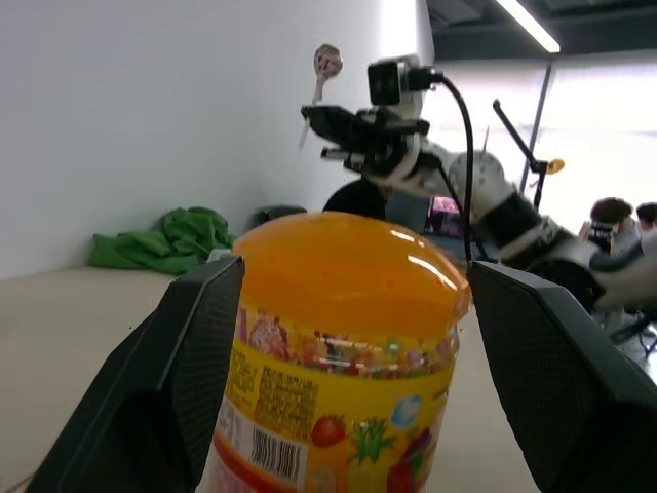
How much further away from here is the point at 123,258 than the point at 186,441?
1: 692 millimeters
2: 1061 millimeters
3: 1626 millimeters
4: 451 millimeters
1: 692 millimeters
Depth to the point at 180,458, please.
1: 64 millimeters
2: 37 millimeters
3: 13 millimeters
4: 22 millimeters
1: 64 millimeters
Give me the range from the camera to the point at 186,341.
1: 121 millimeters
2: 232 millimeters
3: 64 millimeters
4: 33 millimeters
3: 64 millimeters
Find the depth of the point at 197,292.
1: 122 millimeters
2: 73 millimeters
2: 73 millimeters
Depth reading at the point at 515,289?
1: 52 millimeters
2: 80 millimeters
2: 80 millimeters
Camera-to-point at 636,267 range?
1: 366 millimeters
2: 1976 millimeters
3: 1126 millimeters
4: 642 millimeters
1: 366 millimeters
